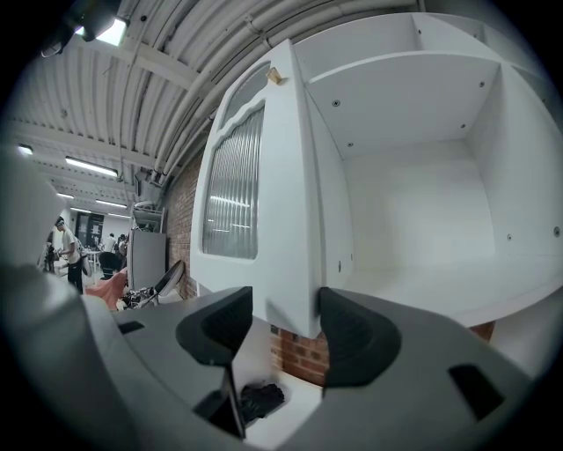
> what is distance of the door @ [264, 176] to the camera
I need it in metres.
0.132
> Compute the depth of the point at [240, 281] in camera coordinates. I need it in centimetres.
12.8
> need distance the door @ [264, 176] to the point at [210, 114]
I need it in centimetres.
148.8
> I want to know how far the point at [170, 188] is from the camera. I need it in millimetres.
2320
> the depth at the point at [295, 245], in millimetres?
102
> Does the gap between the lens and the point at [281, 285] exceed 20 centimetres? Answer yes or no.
no
